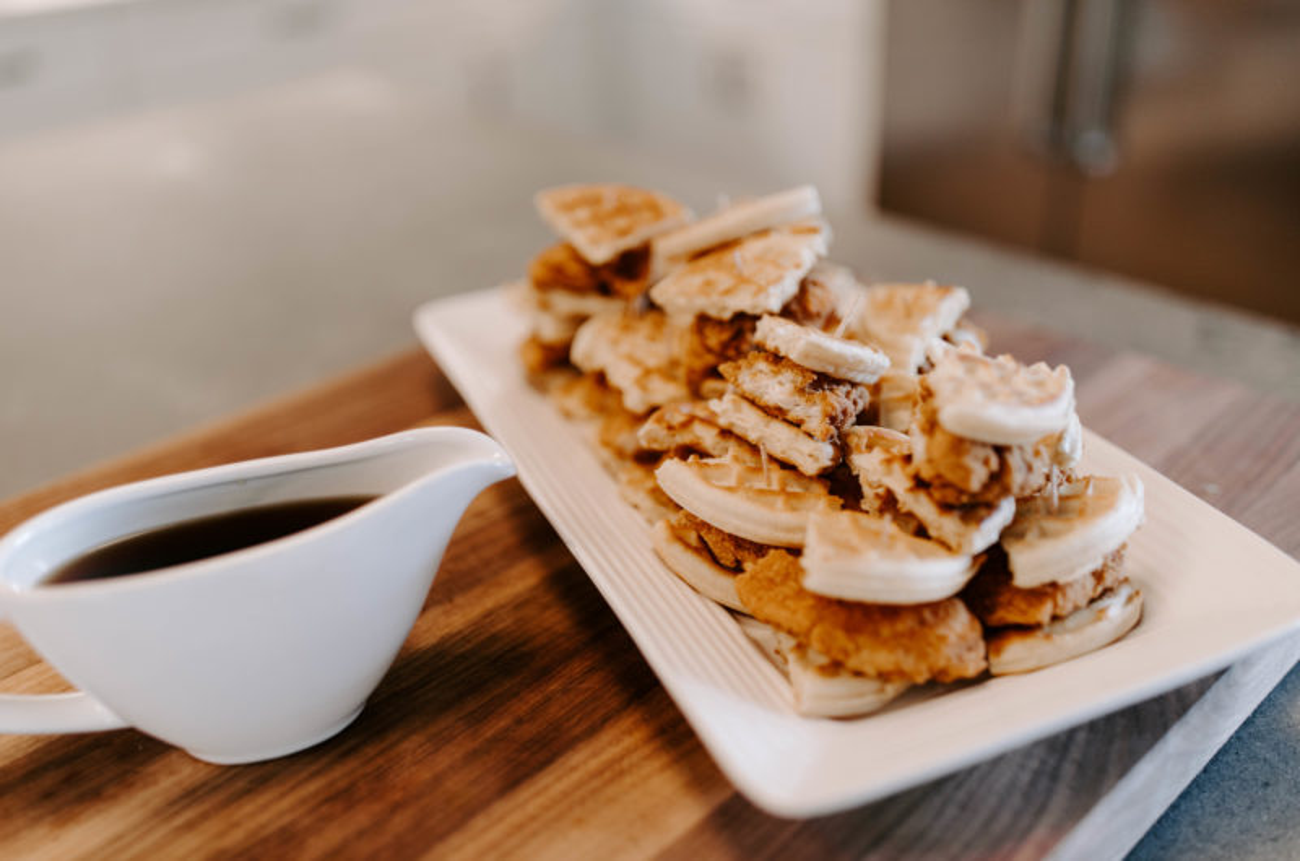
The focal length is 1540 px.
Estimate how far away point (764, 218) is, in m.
0.55
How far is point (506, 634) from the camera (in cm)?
46.5
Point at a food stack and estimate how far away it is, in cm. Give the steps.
Pixel: (832, 449)
Endpoints: (540, 205), (1105, 644)
Span in pixels = √((1105 − 540)² + (644 − 205)²) = 716 px
Real span ≈ 21.2 cm
Distance from the camera = focal length × real span / span in pixels = 1540 × 21.2 / 716 = 45.6 cm
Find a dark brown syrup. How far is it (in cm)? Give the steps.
Pixel: (203, 538)
Endpoints: (41, 580), (372, 496)
Span in pixels = √((372 − 41)² + (580 − 496)²) = 341 px
Real span ≈ 9.4 cm
Distance from the camera = focal length × real span / span in pixels = 1540 × 9.4 / 341 = 42.5 cm
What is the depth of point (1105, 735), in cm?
40.9
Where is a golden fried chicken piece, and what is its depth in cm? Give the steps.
Pixel: (866, 626)
Endpoints: (736, 587), (983, 665)
Span in pixels = √((983 − 736)² + (665 − 587)²) = 259 px
Real span ≈ 6.9 cm
Distance from the camera = focal length × real span / span in pixels = 1540 × 6.9 / 259 = 41.0 cm
